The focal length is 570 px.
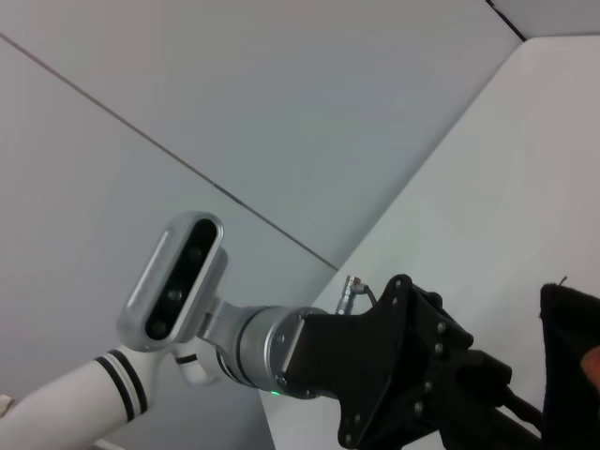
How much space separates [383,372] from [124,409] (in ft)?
0.98

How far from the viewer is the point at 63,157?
2.252ft

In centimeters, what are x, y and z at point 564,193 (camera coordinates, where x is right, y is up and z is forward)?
(23.9, 3.0, 52.9)

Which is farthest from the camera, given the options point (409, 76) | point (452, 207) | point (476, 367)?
point (409, 76)

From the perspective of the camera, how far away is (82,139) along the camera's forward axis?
0.69 m

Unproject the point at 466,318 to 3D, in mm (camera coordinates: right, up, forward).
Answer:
(150, -86, 536)

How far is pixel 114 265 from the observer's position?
2.439 feet

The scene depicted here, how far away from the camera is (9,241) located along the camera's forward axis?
0.70 m

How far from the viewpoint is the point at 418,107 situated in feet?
2.58

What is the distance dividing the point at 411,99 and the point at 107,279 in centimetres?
47.3

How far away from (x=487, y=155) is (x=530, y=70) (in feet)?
0.43

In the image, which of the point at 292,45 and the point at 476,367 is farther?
the point at 292,45

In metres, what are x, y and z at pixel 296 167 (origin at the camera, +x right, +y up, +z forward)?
(-0.013, 0.080, 0.769)

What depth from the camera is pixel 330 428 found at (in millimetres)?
606

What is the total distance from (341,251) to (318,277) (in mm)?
51

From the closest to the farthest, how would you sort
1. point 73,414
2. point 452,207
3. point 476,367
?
point 476,367 < point 73,414 < point 452,207

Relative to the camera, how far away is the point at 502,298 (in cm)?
51.4

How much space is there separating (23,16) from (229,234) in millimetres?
348

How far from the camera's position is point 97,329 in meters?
0.76

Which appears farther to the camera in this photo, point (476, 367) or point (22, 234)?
point (22, 234)

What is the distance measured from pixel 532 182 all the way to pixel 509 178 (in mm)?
35

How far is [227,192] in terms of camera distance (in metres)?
0.76

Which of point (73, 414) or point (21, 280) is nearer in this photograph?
point (73, 414)
